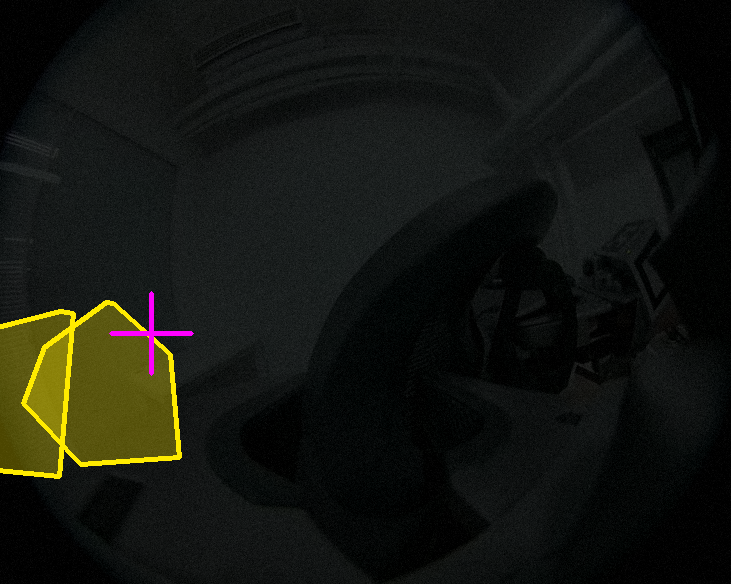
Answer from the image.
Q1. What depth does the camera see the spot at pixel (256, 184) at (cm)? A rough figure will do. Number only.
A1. 115

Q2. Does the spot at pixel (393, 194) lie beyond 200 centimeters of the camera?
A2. no

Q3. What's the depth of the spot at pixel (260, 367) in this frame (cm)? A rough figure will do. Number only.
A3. 115

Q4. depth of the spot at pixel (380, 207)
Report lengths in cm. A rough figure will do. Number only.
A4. 115

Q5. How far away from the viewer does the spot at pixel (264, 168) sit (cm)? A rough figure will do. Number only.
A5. 114

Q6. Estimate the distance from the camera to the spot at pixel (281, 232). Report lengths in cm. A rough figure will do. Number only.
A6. 116

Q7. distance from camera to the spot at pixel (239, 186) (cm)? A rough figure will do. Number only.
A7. 115

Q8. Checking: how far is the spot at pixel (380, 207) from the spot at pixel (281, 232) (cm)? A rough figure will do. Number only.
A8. 74

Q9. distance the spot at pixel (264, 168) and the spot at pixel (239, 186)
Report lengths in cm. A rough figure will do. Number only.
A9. 27

